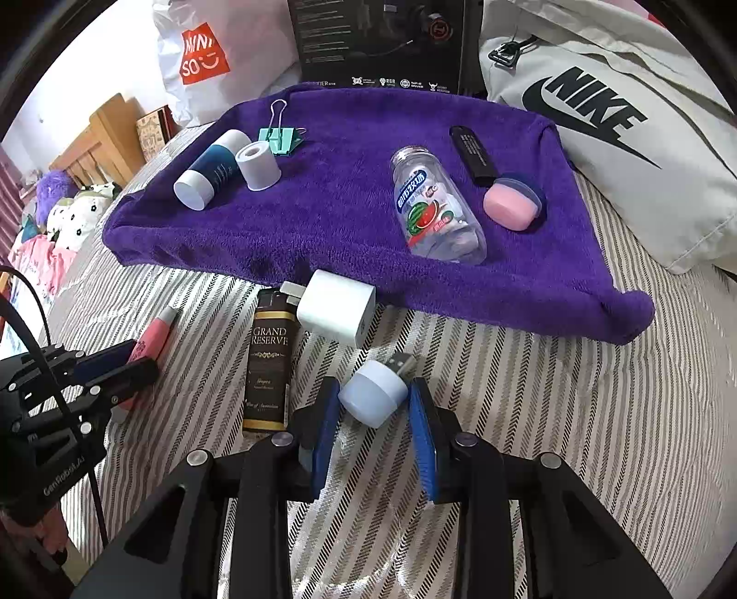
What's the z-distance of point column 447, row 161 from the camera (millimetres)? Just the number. 193
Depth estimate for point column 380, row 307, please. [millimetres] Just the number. 146
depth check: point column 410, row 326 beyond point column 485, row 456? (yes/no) Yes.
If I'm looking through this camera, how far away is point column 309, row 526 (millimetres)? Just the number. 99
